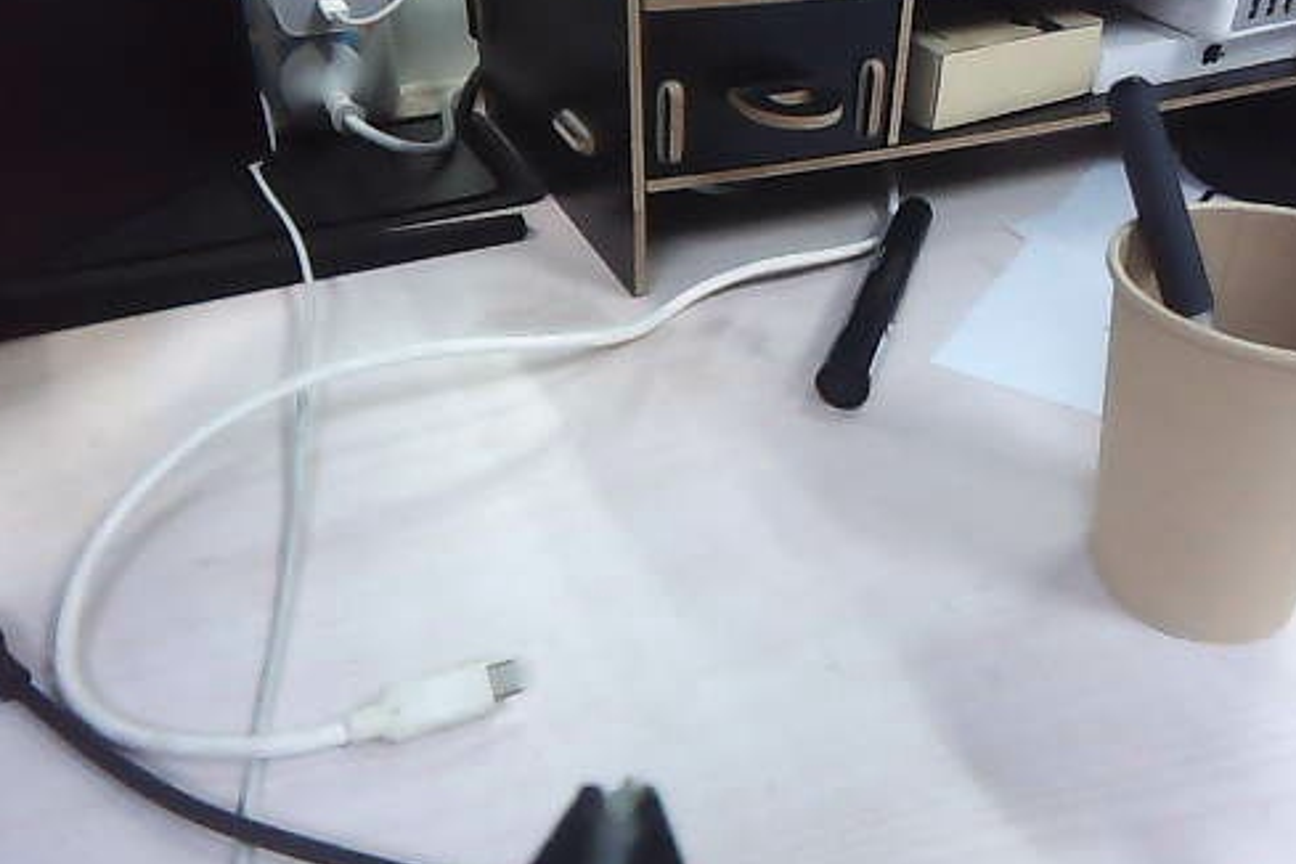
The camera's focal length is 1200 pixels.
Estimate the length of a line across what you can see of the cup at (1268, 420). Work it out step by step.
True size ≈ 10.7 cm
Edges: (1256, 638), (1281, 209)
Size in the image = √((1281 − 1256)² + (638 − 209)²) = 430 px
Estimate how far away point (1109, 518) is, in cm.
31.4
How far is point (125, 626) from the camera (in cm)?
29.8
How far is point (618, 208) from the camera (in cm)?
43.6
